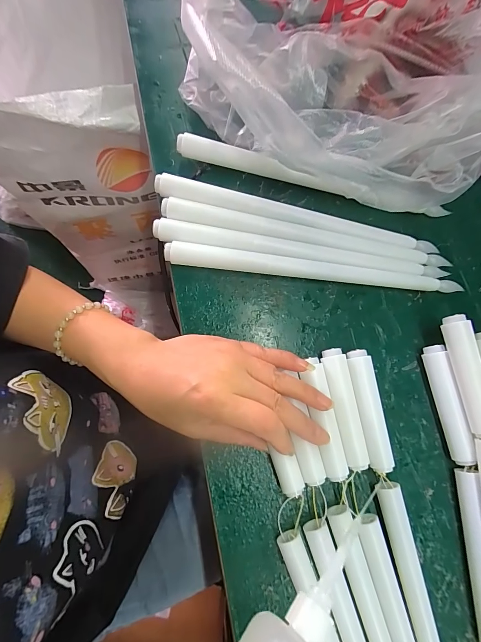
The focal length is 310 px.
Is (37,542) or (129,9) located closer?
(37,542)

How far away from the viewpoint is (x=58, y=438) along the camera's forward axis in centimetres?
27.5

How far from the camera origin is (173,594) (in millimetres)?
380

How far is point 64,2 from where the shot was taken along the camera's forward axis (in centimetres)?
44.6

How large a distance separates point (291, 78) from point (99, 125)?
22.8 centimetres

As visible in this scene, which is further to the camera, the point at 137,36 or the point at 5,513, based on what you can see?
the point at 137,36

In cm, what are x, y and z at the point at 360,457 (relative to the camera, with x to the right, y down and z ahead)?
(8.8, 9.9, 22.4)

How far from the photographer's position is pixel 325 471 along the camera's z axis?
0.221 meters

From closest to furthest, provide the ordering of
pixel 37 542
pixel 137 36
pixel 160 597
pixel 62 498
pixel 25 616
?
1. pixel 25 616
2. pixel 37 542
3. pixel 62 498
4. pixel 137 36
5. pixel 160 597

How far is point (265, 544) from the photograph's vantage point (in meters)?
0.220

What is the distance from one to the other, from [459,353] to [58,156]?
0.513 metres

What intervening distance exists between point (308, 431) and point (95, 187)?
49.1 centimetres

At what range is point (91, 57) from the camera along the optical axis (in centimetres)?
52.4

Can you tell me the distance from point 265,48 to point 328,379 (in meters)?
0.283

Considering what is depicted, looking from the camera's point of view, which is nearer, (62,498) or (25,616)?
(25,616)

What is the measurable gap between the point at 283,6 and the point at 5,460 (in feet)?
1.444

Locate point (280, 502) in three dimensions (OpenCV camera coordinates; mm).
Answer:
(30, 135, 228)

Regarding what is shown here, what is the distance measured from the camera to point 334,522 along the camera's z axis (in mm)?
210

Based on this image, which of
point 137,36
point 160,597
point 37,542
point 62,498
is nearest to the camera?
point 37,542

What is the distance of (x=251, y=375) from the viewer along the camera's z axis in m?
0.211

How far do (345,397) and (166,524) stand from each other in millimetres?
310

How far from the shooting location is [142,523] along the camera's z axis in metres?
0.383

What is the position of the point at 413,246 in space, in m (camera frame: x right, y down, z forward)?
(0.151, -0.065, 0.268)
